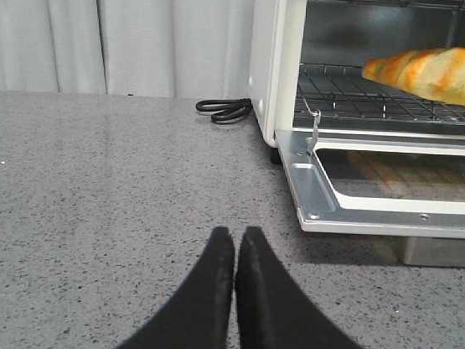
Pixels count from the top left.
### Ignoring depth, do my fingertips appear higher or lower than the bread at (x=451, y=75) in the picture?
lower

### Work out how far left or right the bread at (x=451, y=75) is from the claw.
20.5 centimeters to the right

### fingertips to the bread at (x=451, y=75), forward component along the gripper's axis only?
28.9 centimeters

